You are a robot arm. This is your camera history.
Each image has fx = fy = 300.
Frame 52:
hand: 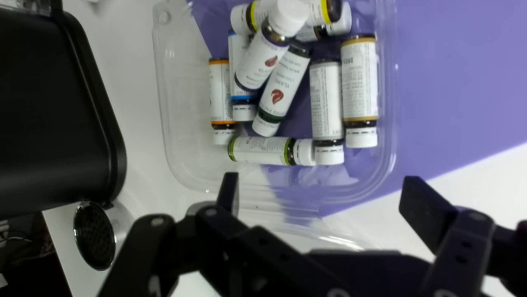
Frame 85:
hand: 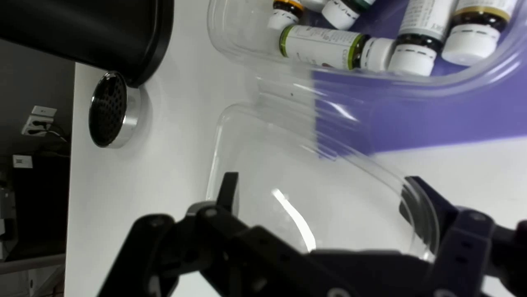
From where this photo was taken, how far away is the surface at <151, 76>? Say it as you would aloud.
three hundred fifty-five millimetres

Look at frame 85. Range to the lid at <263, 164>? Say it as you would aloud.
two hundred forty-six millimetres

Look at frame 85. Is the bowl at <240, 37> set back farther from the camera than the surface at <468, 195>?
yes

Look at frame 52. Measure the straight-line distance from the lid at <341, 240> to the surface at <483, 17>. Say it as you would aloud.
one hundred eighty-six millimetres

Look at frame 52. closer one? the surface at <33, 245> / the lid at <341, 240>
the lid at <341, 240>

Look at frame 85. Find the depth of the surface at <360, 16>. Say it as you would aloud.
two hundred three millimetres

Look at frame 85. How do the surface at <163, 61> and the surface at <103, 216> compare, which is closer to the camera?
the surface at <163, 61>

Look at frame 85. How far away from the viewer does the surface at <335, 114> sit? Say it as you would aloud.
two hundred eleven millimetres

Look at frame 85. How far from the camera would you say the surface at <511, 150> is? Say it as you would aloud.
one hundred fifty-three millimetres

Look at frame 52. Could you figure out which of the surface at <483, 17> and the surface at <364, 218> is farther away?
the surface at <364, 218>

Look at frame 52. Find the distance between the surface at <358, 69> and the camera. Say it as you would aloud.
two hundred four millimetres

